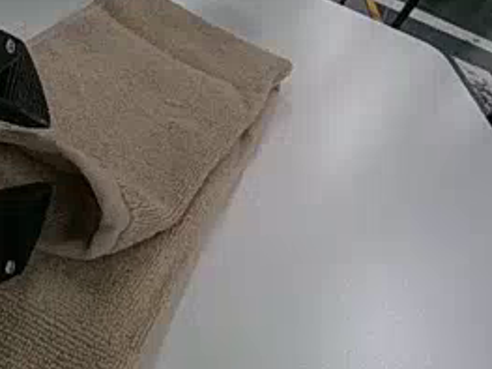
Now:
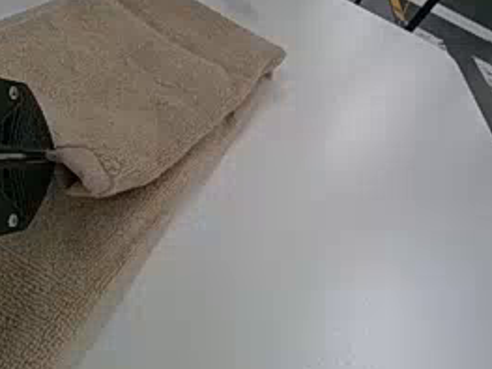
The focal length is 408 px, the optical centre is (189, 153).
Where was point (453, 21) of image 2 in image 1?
[430, 24]
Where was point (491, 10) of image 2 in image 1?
[465, 11]
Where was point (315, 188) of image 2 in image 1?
[327, 193]
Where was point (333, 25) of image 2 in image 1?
[324, 31]
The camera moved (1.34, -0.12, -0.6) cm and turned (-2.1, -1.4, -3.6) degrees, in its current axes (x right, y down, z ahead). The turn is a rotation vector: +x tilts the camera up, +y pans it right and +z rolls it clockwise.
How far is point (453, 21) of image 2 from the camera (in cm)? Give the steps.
In image 1: (430, 24)
Lens distortion: small
Without the rotation = (430, 24) rotated by (2.1, 1.4, 3.6) degrees = (455, 21)
Shift in x = 455 − 453 = 2 px, too small to triangulate
Depth by eye ≈ 423.8 cm
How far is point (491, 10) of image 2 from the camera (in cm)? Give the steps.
In image 1: (465, 11)
Lens distortion: small
Without the rotation = (465, 11) rotated by (2.1, 1.4, 3.6) degrees = (493, 10)
Shift in x = 493 − 491 = 2 px, too small to triangulate
Depth by eye ≈ 515.8 cm
